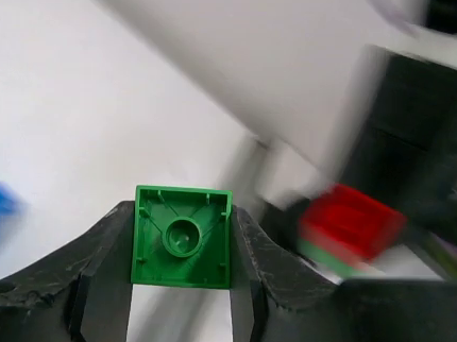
Starting at the camera, which would the arm touch after the shorter straight move, the green lego near [181, 246] or the tiny red brick near [343, 222]?
[1] the green lego
[2] the tiny red brick
1
If the camera faces along -z, as in OpenGL, which would have the larger z coordinate, the tiny red brick near [343, 222] or the green lego near [181, 246]?
[1] the tiny red brick
[2] the green lego
2
Is the tiny red brick near [343, 222]'s pixel column index in the image lower than the green lego near [181, 246]'s?
[1] no
[2] yes
1
Imagine showing someone this image flipped left-to-right; which object would they see farther right, the tiny red brick near [343, 222] or the green lego near [181, 246]?
[1] the green lego
[2] the tiny red brick
1
